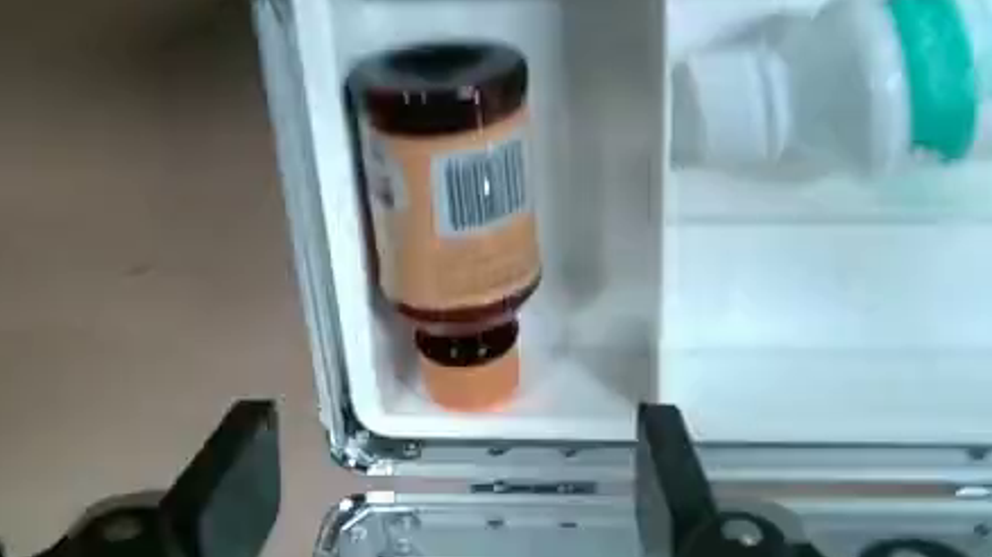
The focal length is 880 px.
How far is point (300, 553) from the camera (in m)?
0.439
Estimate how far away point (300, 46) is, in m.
0.210
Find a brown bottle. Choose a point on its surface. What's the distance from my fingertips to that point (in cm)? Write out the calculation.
Where the fingertips would meet: at (460, 438), depth ≈ 15.6 cm
Brown bottle: at (440, 107), depth ≈ 20.8 cm
Forward = object depth − fingertip depth = 20.8 − 15.6 = 5.2 cm
Right of the fingertips ≈ -0.7 cm
Down from the fingertips ≈ -6.1 cm
Distance = √(forward² + right² + down²) = √(5.2² + (-0.7)² + (-6.1)²) = 8.0 cm
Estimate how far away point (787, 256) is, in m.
0.264
